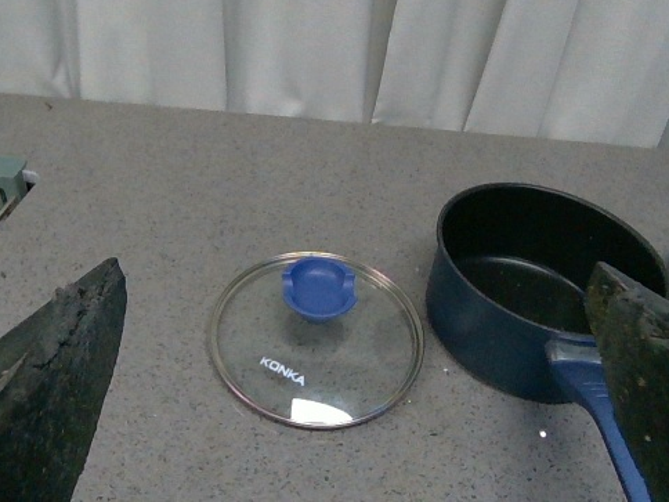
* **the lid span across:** 17 cm
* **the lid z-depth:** 43 cm
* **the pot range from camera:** 50 cm
